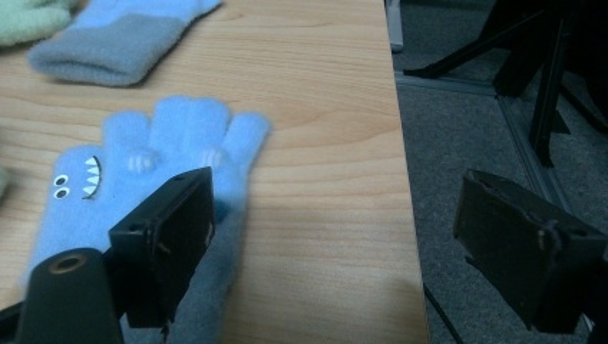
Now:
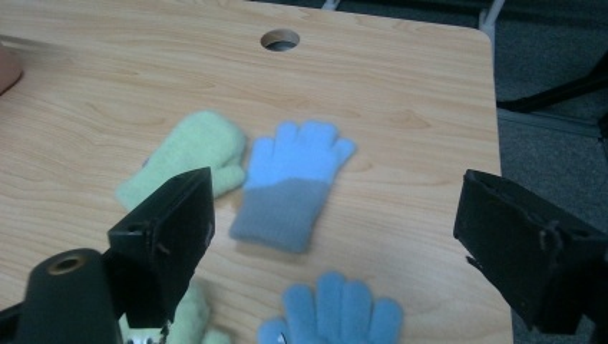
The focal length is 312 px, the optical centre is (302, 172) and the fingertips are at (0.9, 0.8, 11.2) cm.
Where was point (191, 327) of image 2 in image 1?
out of view
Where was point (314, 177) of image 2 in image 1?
[165, 15]
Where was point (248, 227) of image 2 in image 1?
[67, 47]
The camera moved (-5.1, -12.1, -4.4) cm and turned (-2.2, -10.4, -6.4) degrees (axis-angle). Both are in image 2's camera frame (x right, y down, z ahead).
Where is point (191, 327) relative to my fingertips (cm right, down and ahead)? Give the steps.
Match in image 1: out of view, so can't triangulate
Depth ≈ 17.7 cm
Right of the camera = (x - centre x) · depth / focal length = (191 - 302) · 17.7 / 312 = -6.3 cm
Down from the camera = (y - centre y) · depth / focal length = (327 - 172) · 17.7 / 312 = 8.8 cm
Offset = (right, down, depth) - fingertips = (-6.3, 8.8, 17.7) - (0.9, 0.8, 11.2) = (-7.2, 8.0, 6.5) cm
Would the fingertips close on that exact spot? no
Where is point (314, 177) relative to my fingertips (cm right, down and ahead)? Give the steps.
Match in image 1: (165, 15)
Lens distortion: small
Corrected for the turn = (165, 15) rotated by (2.2, 10.4, 6.4) degrees = (244, -2)
Shift in y = -2 - 177 = -179 px
Pixels from centre = -2 - 172 = -174 px
Depth = (focal length · move down - pixels from centre · move ahead) / shift = (312 · (-12.1) - (-174) · (-4.4)) / (-179) = (-3775.2 - 765.6) / (-179) = -4540.8 / (-179) = 25.4 cm
Right of the camera = (x - centre x) · depth / focal length = (314 - 302) · 25.4 / 312 = 1.0 cm
Down from the camera = (y - centre y) · depth / focal length = (177 - 172) · 25.4 / 312 = 0.4 cm
Offset = (right, down, depth) - fingertips = (1.0, 0.4, 25.4) - (0.9, 0.8, 11.2) = (0.1, -0.4, 14.2) cm
Would the fingertips close on that exact spot? no
